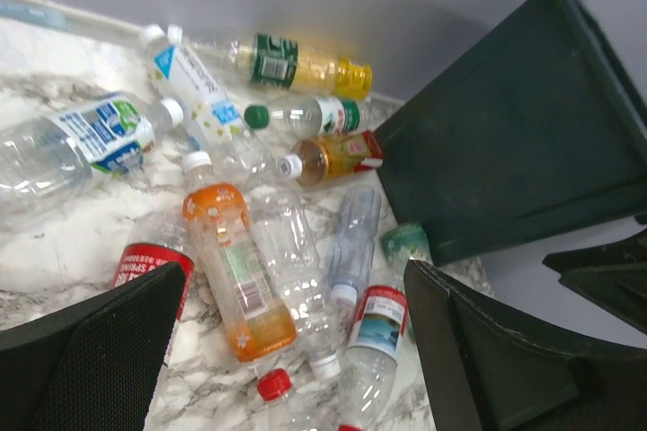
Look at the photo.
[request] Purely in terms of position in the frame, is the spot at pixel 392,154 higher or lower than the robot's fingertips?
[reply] higher
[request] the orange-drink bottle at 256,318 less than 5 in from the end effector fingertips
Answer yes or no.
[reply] no
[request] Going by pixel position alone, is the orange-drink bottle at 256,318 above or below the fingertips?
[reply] below
